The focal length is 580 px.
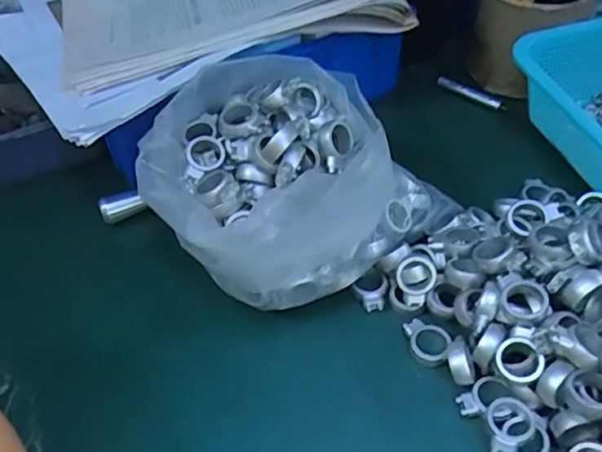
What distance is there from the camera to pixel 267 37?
17.22 inches

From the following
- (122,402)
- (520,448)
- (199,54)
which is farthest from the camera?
(199,54)

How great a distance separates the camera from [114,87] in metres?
0.420

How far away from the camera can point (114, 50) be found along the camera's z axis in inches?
18.04

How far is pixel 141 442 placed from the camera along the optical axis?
342mm

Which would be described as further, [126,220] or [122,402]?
[126,220]

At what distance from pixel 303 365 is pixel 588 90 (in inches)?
13.75

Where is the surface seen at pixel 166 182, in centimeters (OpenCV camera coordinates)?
(-8.9, -2.9, 38.5)

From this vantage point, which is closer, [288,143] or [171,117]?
[288,143]

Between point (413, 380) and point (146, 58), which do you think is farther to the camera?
point (146, 58)

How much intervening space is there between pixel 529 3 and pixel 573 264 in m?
0.252

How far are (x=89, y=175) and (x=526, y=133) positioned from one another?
391 millimetres

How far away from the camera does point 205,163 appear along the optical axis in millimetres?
384

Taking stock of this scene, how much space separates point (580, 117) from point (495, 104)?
0.117m

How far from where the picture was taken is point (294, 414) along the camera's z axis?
353 mm

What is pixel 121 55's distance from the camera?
18.07 inches

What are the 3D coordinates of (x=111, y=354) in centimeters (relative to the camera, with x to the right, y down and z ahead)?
(-12.5, 8.5, 38.3)

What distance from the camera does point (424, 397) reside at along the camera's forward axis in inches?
13.75

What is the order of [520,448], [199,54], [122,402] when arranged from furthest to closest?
[199,54] → [122,402] → [520,448]

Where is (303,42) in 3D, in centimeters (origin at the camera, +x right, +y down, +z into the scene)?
(0.2, -14.7, 46.5)

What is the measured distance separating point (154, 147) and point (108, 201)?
0.094 metres

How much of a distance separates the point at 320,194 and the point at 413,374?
0.127 metres

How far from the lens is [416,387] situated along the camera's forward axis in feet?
1.163
